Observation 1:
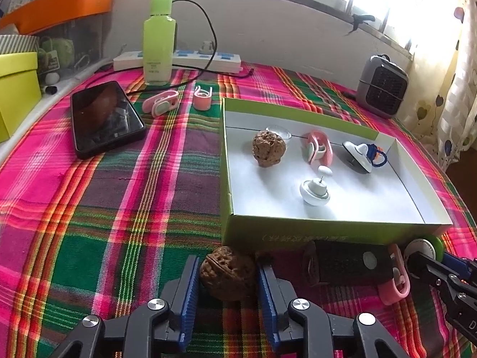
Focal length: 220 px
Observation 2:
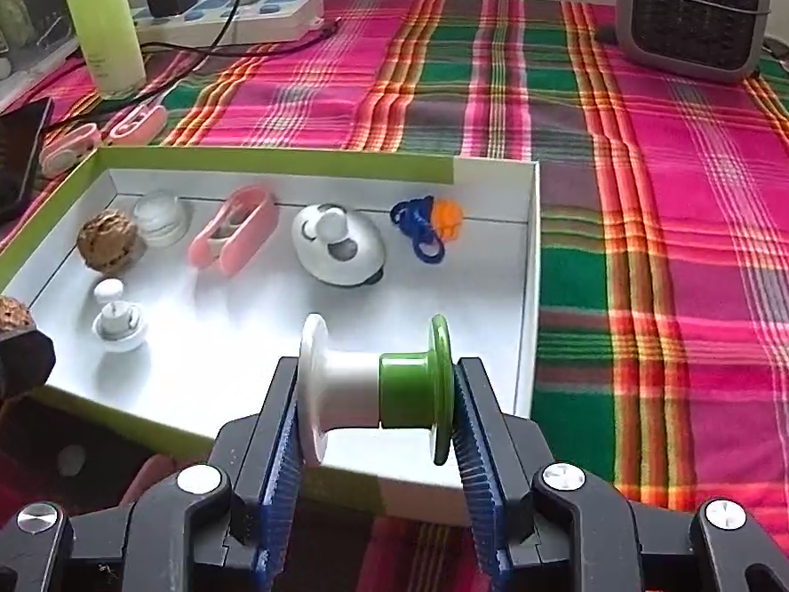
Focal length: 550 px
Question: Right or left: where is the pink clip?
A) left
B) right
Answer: A) left

